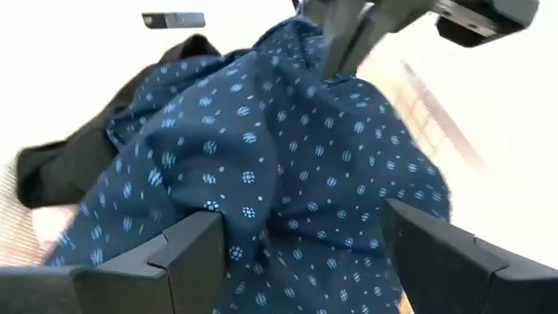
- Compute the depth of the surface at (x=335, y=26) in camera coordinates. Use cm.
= 17.9
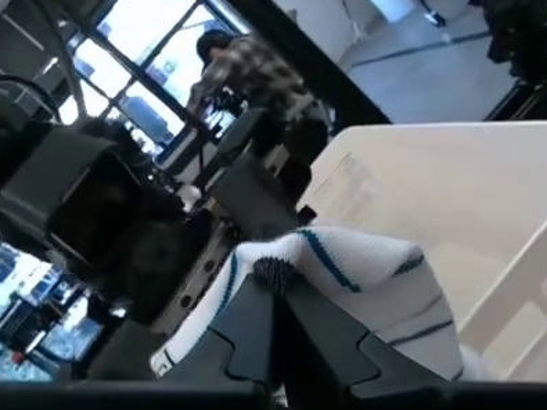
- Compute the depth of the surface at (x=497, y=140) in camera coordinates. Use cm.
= 36.8
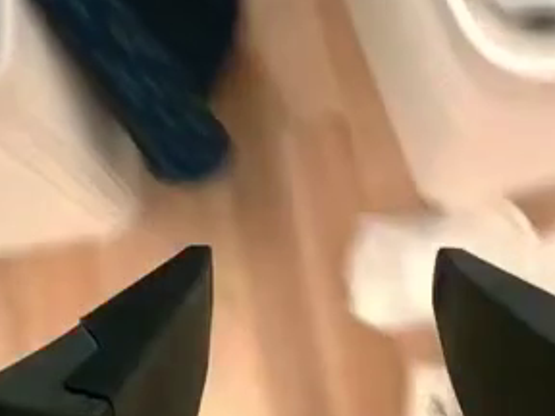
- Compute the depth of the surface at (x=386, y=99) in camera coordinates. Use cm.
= 39.4
